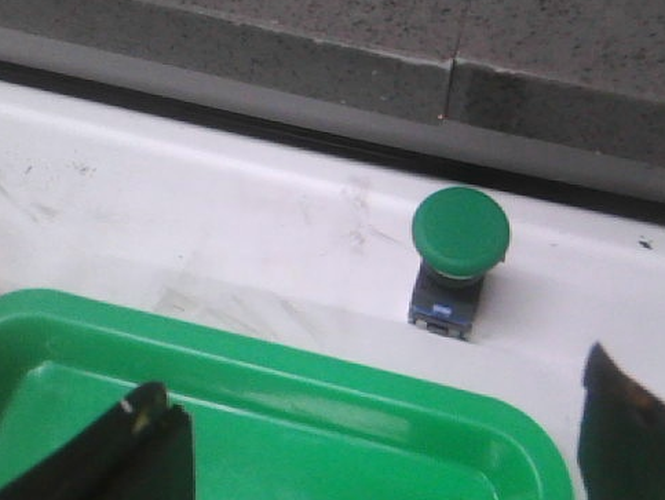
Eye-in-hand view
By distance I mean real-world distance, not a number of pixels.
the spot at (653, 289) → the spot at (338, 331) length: 15.3 centimeters.
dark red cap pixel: Not in this picture.
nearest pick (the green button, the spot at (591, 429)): The spot at (591, 429).
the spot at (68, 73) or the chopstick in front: Not in frame.
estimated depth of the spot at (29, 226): 35.0 centimeters.
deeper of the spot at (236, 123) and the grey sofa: Not in the image.
